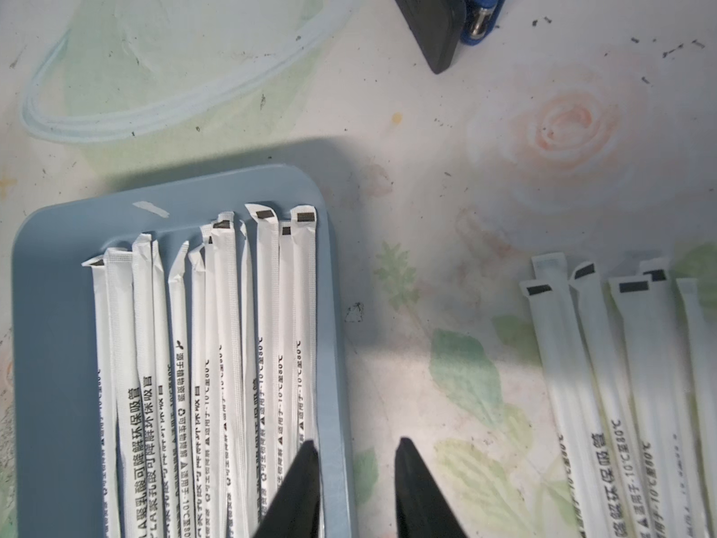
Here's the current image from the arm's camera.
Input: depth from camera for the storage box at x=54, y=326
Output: around 176 millimeters
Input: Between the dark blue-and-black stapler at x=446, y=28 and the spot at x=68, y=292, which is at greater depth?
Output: the spot at x=68, y=292
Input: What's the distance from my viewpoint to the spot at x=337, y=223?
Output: around 179 millimeters
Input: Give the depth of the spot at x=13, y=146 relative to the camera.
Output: around 227 millimeters
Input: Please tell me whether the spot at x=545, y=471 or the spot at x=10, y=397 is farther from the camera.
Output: the spot at x=10, y=397
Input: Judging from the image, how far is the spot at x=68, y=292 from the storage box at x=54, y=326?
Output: around 20 millimeters
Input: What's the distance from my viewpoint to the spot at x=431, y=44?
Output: around 165 millimeters
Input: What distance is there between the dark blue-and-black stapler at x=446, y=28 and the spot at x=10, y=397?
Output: around 363 millimeters
